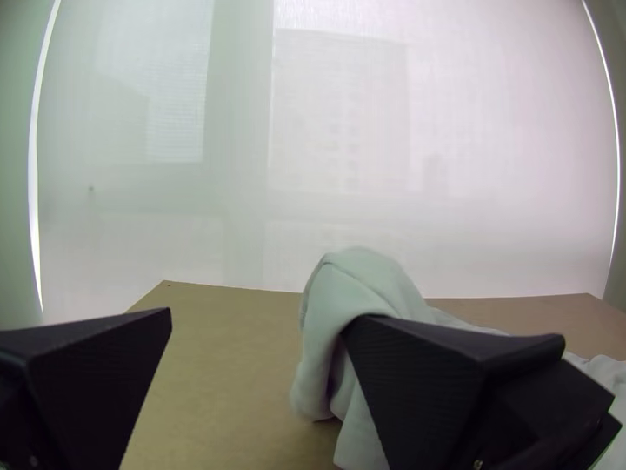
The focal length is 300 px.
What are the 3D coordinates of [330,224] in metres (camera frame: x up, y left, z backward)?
(0.021, -0.035, -0.585)

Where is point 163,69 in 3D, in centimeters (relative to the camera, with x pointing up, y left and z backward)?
(34.7, 29.1, -49.2)

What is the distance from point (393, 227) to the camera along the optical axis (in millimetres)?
597

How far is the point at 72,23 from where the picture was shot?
1.394 ft

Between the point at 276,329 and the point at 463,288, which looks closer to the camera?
the point at 276,329

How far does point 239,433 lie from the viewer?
0.214 meters

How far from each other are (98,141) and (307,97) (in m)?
0.456

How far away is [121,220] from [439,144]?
69.6 cm

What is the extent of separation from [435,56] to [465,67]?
84mm

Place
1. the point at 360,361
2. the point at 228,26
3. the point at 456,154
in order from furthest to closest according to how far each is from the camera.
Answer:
the point at 456,154 > the point at 228,26 > the point at 360,361

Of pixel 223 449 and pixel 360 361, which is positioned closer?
pixel 360 361

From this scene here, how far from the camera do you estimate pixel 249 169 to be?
0.553 metres

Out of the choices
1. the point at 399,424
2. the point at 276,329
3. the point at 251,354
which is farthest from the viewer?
the point at 276,329

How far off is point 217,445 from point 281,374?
126 mm

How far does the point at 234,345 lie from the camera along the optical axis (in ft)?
1.185

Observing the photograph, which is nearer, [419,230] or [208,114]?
[208,114]

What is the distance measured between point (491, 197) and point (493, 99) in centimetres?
23.2

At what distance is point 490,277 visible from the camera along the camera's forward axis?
636 mm

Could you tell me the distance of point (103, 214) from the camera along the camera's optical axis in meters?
0.540

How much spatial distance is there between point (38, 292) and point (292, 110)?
80.1 centimetres

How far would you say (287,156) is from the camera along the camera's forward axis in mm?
555

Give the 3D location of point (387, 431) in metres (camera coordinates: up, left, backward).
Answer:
(-0.057, -0.025, -0.073)

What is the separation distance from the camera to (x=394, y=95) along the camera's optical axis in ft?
1.807
